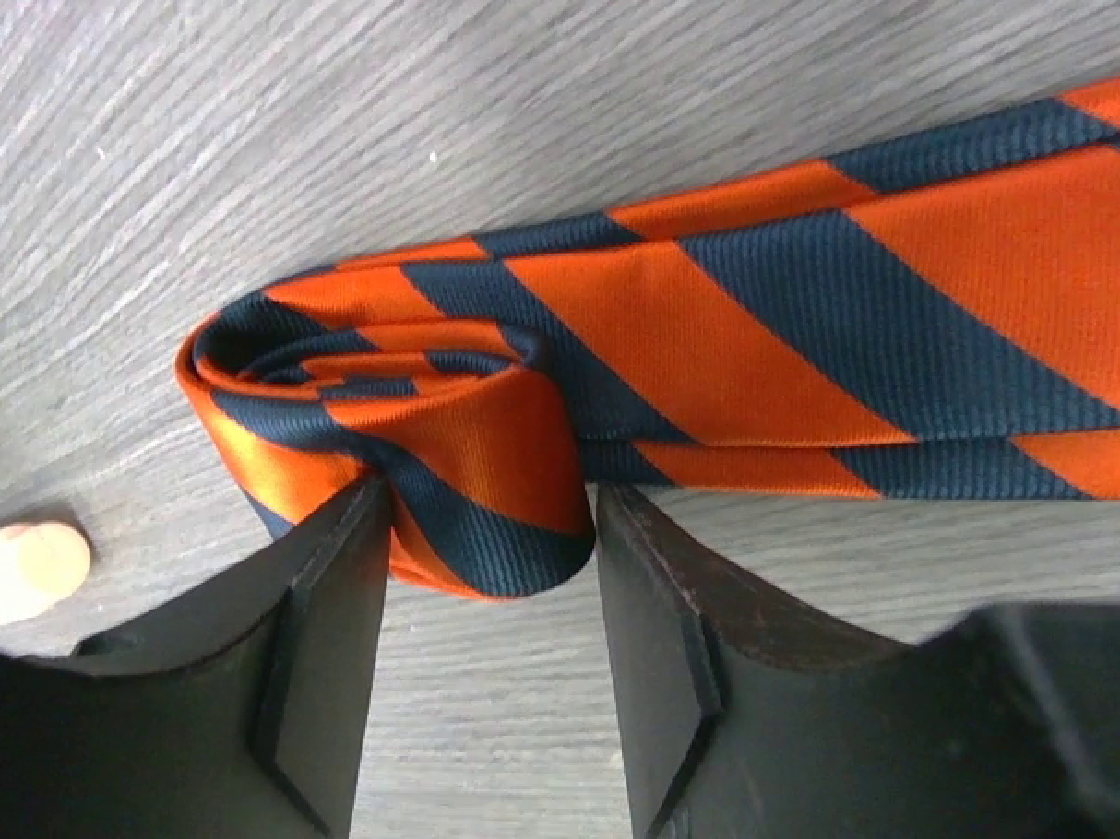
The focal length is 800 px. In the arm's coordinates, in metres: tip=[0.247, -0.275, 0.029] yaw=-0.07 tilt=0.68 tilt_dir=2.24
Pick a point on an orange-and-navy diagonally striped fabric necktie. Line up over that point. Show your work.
Orange-and-navy diagonally striped fabric necktie: at (956, 312)
Going straight down, the gripper lands at: (487, 496)
Error right in the picture ≈ 0.069 m
Error up in the picture ≈ 0.045 m
Picture right, in the arm's axes = (cos(yaw), sin(yaw)) = (cos(-0.07), sin(-0.07)) = (0.998, -0.070)
Picture up, in the arm's axes = (-sin(yaw), cos(yaw)) = (0.070, 0.998)
Move = error right × picture right + error up × picture up = 0.069 × (0.998, -0.070) + 0.045 × (0.070, 0.998) = (0.072, 0.040) m
New position = tip + move = (0.247, -0.275) + (0.072, 0.040) = (0.319, -0.235) m
Distance to move = √(0.072² + 0.040²) = 0.082 m
Lined up before moving (within 0.02 m)? 0.082 ≥ 0.02, so no
